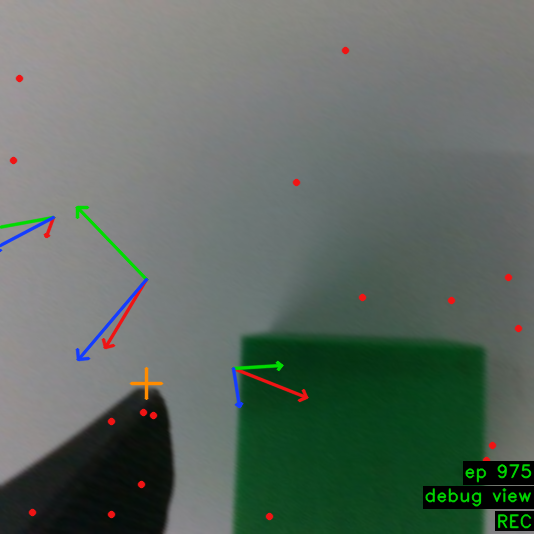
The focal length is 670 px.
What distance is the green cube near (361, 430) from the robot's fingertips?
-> 21 mm
